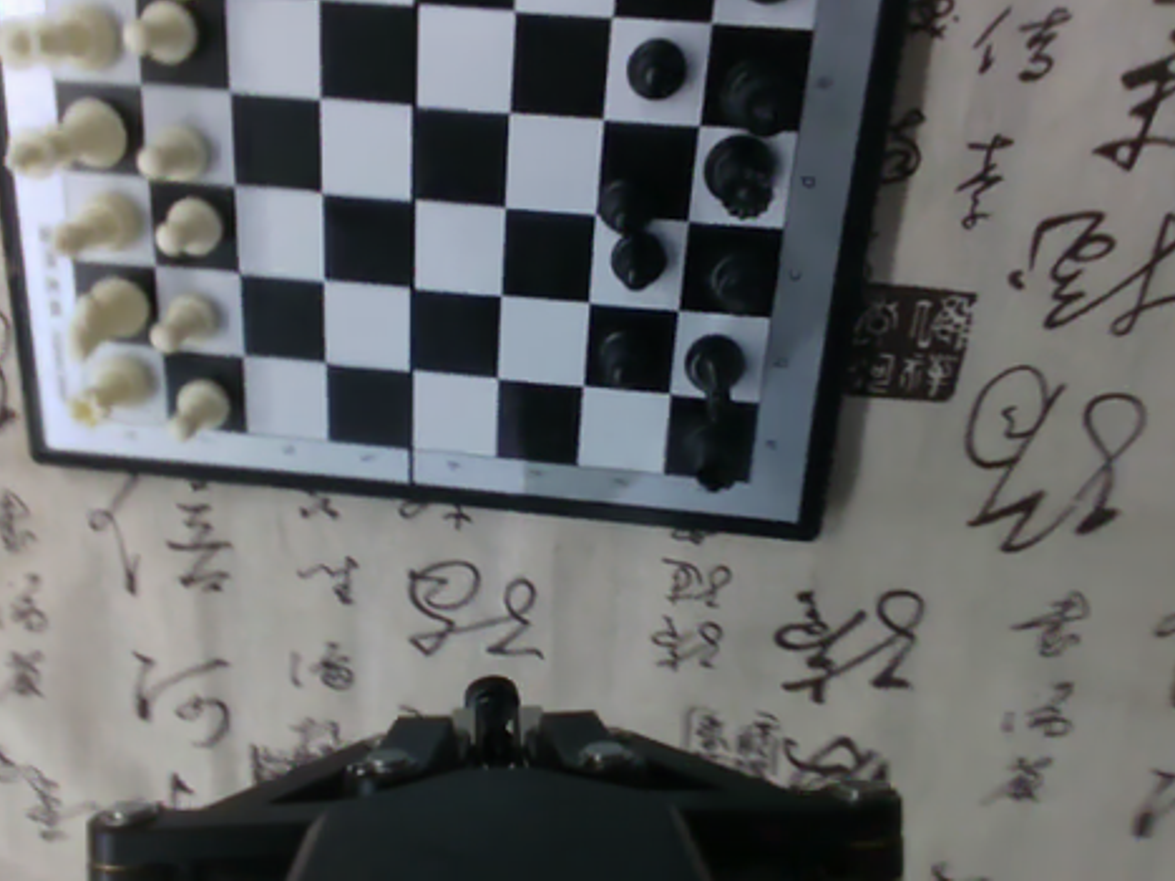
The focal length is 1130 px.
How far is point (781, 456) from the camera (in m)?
0.292
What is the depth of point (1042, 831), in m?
0.338
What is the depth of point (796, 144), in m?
0.263
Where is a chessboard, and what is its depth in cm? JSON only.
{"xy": [439, 217], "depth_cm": 28.1}
